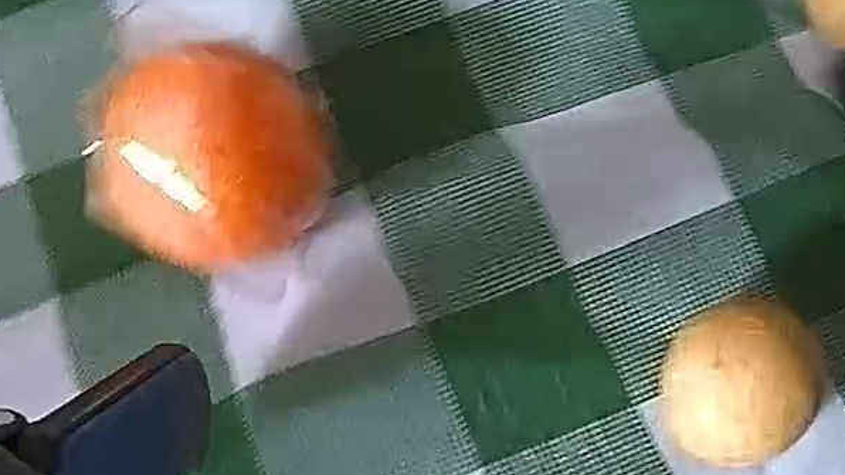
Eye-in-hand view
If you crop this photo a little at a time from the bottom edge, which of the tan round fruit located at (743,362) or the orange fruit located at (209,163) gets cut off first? the tan round fruit
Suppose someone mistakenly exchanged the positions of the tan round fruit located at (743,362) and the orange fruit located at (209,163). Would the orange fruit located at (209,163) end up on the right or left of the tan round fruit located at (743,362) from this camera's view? right
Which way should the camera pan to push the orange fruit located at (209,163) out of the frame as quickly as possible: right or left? right
